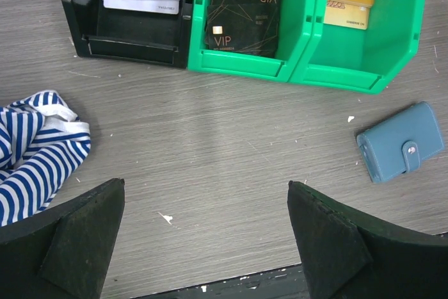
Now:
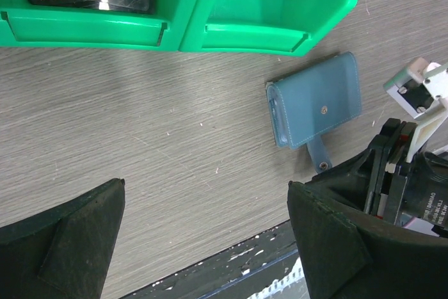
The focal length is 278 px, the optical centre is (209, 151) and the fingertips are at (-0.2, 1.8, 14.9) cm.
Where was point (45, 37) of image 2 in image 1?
[215, 66]
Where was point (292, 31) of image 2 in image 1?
[369, 73]
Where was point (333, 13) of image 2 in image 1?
[399, 58]
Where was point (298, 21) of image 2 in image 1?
[373, 67]
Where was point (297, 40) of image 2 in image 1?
[373, 80]
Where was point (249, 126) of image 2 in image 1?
[334, 149]
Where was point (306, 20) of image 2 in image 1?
[379, 66]
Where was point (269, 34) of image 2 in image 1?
[352, 75]
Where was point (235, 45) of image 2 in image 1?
[326, 80]
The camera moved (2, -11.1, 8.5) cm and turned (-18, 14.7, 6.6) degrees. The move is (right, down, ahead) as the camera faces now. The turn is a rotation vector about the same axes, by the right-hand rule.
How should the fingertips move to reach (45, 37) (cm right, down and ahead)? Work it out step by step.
Same point in image 1: (215, 66)
Lens distortion: small
Corrected for the turn = (215, 66) rotated by (18, -14.7, -6.6) degrees = (119, -45)
Parallax in y = -45 - 37 = -82 px
Pixels from centre = -45 - 151 = -196 px
Depth = (focal length * move down - pixels from centre * move ahead) / parallax = (278 * (-11.1) - (-196) * 8.5) / (-82) = (-3085.8 - (-1666)) / (-82) = -1419.8 / (-82) = 17.3 cm
Right of the camera ~ -10.4 cm
Down from the camera ~ -7.2 cm
Offset = (right, down, depth) - fingertips = (-10.4, -7.2, 17.3) - (-0.2, 1.8, 14.9) = (-10.2, -9.0, 2.4) cm
Between the fingers? no
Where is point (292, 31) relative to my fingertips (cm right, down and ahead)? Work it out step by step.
Same point in image 1: (369, 73)
Lens distortion: small
Corrected for the turn = (369, 73) rotated by (18, -14.7, -6.6) degrees = (286, -35)
Parallax in y = -35 - 31 = -66 px
Pixels from centre = -35 - 151 = -186 px
Depth = (focal length * move down - pixels from centre * move ahead) / parallax = (278 * (-11.1) - (-186) * 8.5) / (-66) = (-3085.8 - (-1581)) / (-66) = -1504.8 / (-66) = 22.8 cm
Right of the camera = (x - centre x) * depth / focal length = (292 - 209) * 22.8 / 278 = 6.8 cm
Down from the camera = (y - centre y) * depth / focal length = (31 - 151) * 22.8 / 278 = -9.8 cm
Offset = (right, down, depth) - fingertips = (6.8, -9.8, 22.8) - (-0.2, 1.8, 14.9) = (7.0, -11.6, 7.9) cm
Between the fingers? no
